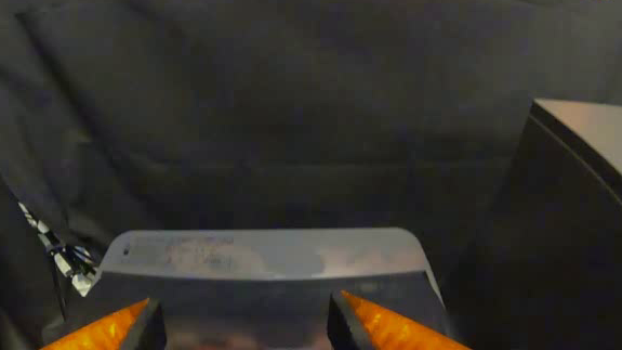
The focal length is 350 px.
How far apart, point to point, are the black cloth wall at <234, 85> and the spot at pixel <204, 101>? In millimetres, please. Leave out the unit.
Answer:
64
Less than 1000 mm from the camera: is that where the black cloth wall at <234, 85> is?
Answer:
Yes
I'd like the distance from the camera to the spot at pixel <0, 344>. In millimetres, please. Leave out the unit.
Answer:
493
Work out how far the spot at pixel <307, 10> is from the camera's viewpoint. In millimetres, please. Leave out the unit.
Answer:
508
